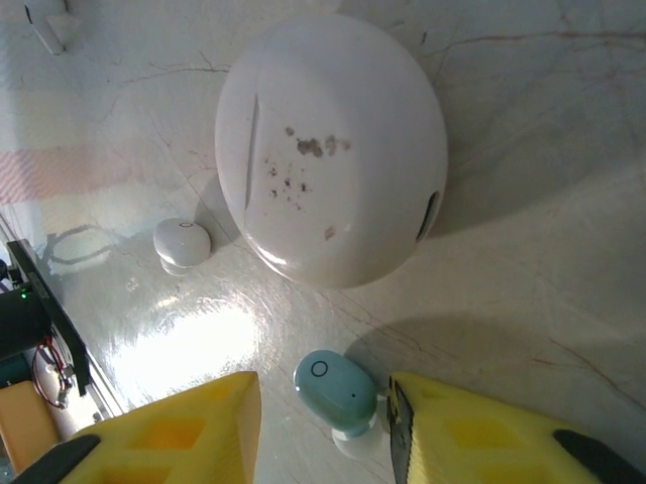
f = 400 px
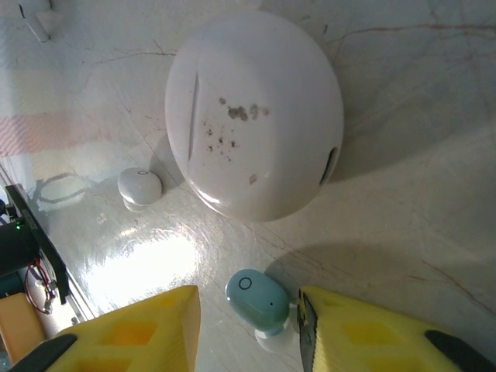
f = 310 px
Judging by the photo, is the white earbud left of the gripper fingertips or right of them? left
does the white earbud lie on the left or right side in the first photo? left
